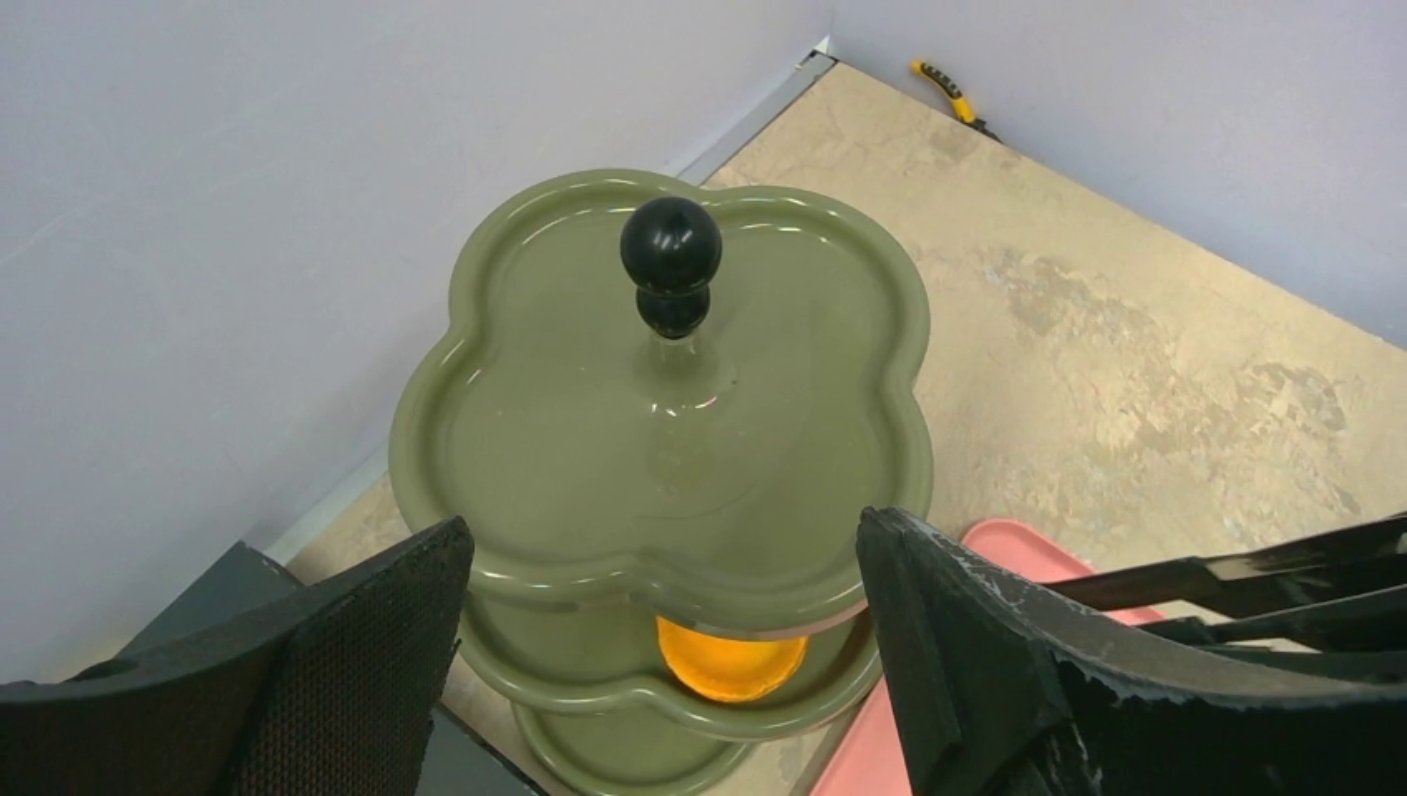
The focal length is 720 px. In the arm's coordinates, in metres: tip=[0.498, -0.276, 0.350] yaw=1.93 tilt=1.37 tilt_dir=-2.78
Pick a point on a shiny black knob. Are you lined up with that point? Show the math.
Shiny black knob: pixel (671, 239)
Going straight down, the gripper lands at: (681, 623)
Offset right in the picture ≈ -0.004 m
Offset up in the picture ≈ 0.086 m
Picture right, in the arm's axes = (cos(yaw), sin(yaw)) = (cos(1.93), sin(1.93)) = (-0.352, 0.936)
Picture up, in the arm's axes = (-sin(yaw), cos(yaw)) = (-0.936, -0.352)
Move = offset right × picture right + offset up × picture up = -0.004 × (-0.352, 0.936) + 0.086 × (-0.936, -0.352) = (-0.079, -0.034) m
New position = tip + move = (0.498, -0.276) + (-0.079, -0.034) = (0.419, -0.310) m
Length of the move = √((-0.079)² + (-0.034)²) = 0.086 m
Lined up (within 0.02 m)? 0.086 ≥ 0.02, so no
